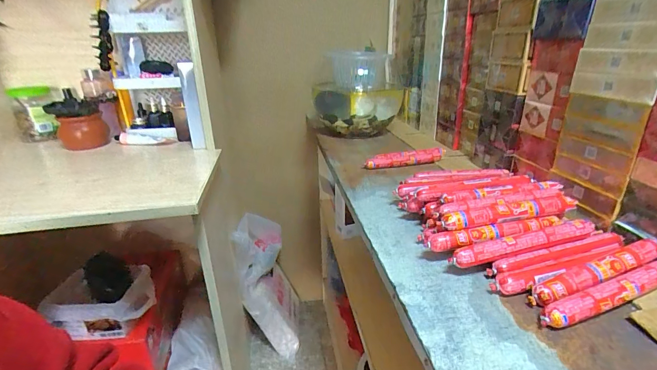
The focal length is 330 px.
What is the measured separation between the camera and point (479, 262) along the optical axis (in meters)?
0.327

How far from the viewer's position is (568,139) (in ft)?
1.446

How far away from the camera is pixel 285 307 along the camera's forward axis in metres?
1.176

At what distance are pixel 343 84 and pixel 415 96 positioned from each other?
0.225 m

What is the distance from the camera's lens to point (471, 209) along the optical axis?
368 mm

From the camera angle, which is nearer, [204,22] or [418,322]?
[418,322]

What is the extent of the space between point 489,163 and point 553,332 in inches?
15.42

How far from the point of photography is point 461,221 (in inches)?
13.89

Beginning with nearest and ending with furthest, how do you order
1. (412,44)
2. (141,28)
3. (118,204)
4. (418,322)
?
(418,322) → (118,204) → (141,28) → (412,44)

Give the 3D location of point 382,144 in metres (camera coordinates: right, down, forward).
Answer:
(0.134, -0.101, 0.817)

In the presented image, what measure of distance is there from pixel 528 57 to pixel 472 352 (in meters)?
0.465

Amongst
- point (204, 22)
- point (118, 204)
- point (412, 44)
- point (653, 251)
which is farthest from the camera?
point (412, 44)

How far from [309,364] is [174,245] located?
0.622 meters

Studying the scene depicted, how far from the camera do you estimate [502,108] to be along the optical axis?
1.893ft

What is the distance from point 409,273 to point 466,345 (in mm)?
91

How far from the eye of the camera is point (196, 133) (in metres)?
0.788

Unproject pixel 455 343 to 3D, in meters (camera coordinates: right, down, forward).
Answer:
(0.101, 0.125, 0.264)

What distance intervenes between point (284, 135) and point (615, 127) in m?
0.810

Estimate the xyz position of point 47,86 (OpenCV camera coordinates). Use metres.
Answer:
(-0.735, -0.259, 0.868)

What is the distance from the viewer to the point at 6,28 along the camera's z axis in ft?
2.746

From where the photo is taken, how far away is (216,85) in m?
1.006

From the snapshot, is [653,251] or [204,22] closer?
[653,251]
